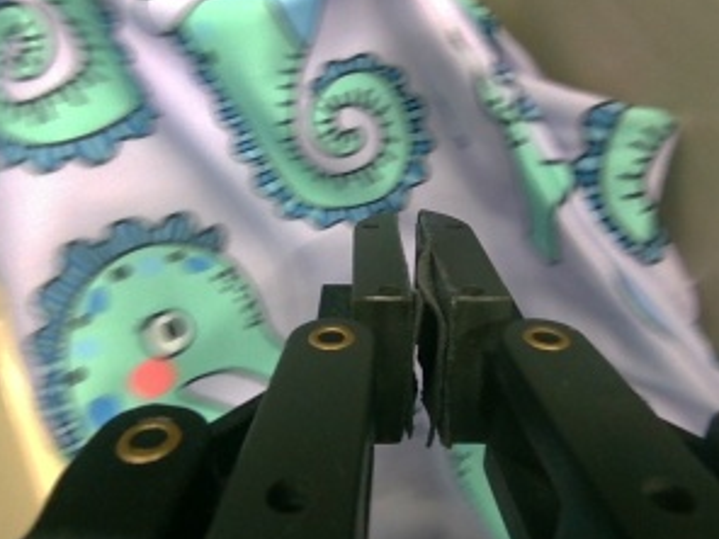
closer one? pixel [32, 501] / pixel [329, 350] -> pixel [329, 350]
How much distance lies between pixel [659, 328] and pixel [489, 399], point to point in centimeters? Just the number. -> 5.5
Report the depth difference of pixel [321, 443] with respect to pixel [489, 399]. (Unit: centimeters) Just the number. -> -2.5
